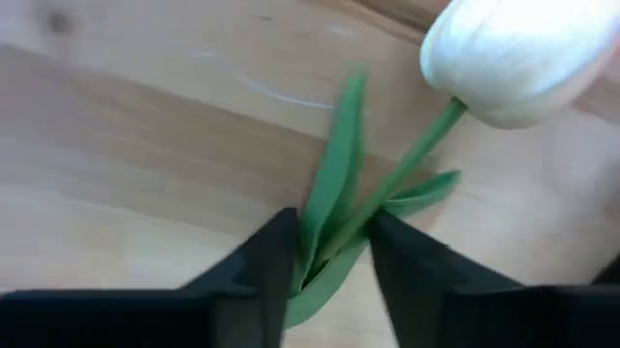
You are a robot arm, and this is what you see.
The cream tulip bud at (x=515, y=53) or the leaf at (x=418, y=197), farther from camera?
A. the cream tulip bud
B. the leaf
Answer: B
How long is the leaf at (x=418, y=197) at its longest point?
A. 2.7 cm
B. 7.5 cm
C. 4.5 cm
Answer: A
